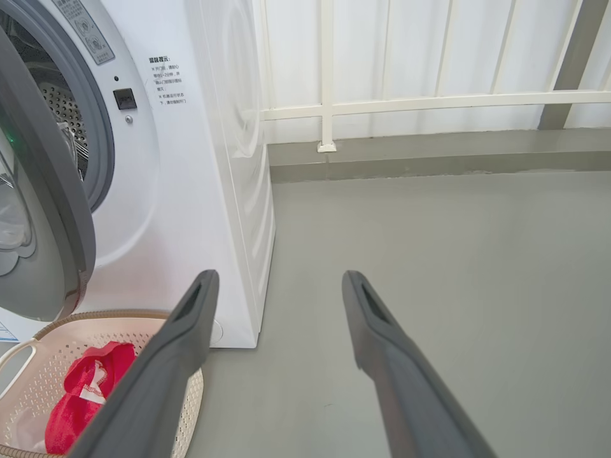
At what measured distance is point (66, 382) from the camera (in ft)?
1.179

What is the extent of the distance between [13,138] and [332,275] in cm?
68.4

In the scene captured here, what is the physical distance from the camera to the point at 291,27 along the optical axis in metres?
1.153

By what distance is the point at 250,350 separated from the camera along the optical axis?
0.613 meters

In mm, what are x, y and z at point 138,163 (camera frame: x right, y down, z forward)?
(-222, -88, 398)

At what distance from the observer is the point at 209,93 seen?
1.190 ft

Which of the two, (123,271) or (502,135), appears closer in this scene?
(123,271)

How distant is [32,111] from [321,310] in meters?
0.609

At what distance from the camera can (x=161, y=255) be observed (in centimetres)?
45.7

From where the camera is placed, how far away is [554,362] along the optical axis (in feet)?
1.916

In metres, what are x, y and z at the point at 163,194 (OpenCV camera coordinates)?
(-0.190, -0.046, 0.404)

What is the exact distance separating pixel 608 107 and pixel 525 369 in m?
1.375

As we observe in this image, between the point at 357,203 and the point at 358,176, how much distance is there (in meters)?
0.184

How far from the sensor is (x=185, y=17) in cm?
30.7

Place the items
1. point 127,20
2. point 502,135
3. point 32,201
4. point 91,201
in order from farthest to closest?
point 502,135 → point 91,201 → point 127,20 → point 32,201

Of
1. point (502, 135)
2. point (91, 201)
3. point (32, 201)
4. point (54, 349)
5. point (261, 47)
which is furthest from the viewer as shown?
point (502, 135)

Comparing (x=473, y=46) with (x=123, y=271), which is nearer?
(x=123, y=271)

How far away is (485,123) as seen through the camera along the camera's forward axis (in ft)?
4.672

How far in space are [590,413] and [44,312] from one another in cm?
81.5

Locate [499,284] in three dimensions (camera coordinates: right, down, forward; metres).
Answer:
(0.445, 0.129, 0.759)

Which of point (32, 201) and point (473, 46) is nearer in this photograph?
point (32, 201)

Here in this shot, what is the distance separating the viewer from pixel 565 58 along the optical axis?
4.159ft

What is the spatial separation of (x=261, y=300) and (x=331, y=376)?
210mm
